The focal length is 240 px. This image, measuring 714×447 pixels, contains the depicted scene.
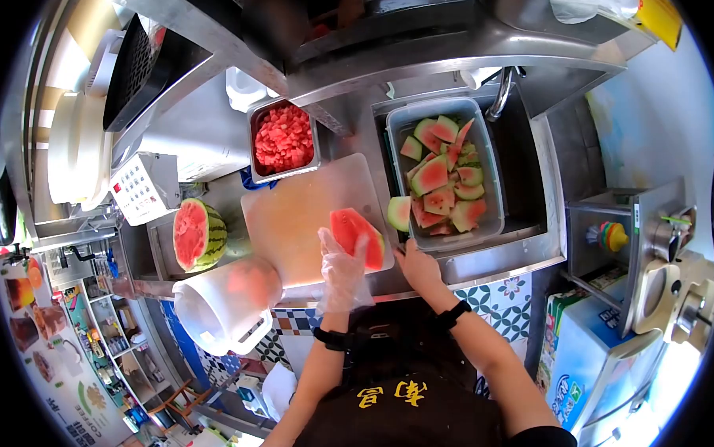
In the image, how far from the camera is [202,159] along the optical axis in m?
0.45

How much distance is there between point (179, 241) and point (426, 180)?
0.75 m

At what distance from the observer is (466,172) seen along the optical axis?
24.60 inches

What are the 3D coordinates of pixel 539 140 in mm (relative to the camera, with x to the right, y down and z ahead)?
(467, -203, 464)

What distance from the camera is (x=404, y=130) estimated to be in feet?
2.26

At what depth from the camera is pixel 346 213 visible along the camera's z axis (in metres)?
0.53

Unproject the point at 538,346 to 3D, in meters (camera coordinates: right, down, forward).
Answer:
(1.229, 0.869, 1.160)

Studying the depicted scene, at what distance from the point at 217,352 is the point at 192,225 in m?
0.34

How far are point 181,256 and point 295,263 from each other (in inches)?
14.46

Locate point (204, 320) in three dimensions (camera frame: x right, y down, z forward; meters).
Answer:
(-0.393, 0.256, 0.501)

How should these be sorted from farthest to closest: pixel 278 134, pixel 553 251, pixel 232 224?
pixel 232 224 > pixel 553 251 > pixel 278 134

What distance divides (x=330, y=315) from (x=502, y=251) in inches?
16.78

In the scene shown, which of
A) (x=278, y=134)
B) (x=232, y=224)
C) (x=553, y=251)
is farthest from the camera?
(x=232, y=224)

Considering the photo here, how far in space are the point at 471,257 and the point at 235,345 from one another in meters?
0.59

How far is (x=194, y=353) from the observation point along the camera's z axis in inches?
89.12

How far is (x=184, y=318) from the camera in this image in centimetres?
46.0

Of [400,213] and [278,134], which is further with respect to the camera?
[400,213]

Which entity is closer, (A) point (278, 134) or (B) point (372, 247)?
(A) point (278, 134)

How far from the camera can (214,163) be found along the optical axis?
1.666 feet

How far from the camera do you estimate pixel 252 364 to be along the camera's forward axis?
191.0 centimetres

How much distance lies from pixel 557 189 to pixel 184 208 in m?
1.03

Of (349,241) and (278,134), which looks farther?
(349,241)

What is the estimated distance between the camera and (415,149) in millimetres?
671
